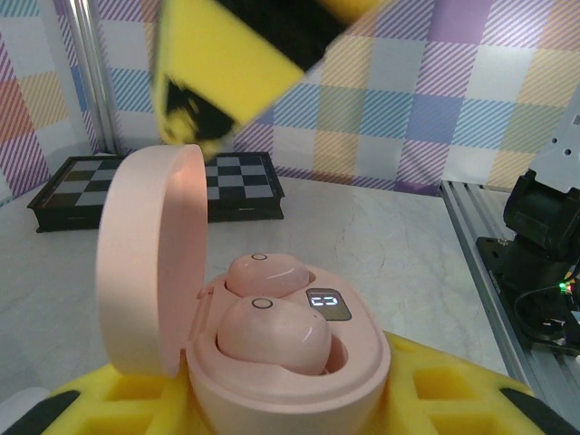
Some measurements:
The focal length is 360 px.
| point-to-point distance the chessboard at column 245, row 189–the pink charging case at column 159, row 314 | 19.8 in |
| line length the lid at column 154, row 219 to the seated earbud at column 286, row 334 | 1.1 in |
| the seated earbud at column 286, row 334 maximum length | 0.8 in |
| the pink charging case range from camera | 2.1 in |
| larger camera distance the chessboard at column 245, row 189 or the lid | the chessboard |
